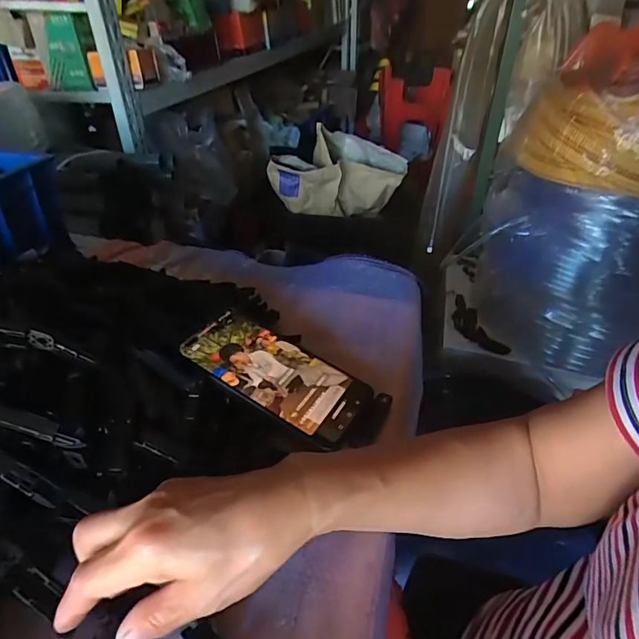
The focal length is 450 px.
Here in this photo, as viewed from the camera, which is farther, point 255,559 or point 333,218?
point 333,218

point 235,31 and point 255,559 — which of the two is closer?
point 255,559

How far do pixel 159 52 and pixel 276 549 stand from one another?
1027 mm

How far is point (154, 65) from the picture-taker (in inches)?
36.50

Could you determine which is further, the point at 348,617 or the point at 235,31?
the point at 235,31

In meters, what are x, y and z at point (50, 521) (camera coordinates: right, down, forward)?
(-0.169, 0.127, 0.285)

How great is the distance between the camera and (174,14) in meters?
0.953

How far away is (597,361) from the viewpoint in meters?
0.767

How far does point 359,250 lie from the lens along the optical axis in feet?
4.297

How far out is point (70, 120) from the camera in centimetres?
117.1

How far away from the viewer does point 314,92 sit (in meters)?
2.353

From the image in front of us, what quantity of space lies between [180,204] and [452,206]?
67.7cm

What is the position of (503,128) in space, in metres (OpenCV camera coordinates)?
(0.377, -0.392, 0.930)

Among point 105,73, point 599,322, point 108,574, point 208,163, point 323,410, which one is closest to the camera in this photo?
point 108,574

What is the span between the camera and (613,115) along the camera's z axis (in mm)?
590

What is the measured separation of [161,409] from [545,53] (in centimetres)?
91.3

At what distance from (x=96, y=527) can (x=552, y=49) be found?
39.19 inches

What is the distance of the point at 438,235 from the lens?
1192mm

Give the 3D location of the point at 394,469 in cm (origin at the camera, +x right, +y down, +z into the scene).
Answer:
(4.4, 8.8, 26.7)

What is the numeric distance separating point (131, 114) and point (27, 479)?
2.762 ft

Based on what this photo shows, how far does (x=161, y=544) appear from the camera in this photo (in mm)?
215

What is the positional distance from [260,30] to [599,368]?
1.180m

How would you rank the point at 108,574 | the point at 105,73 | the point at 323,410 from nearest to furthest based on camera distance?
the point at 108,574
the point at 323,410
the point at 105,73
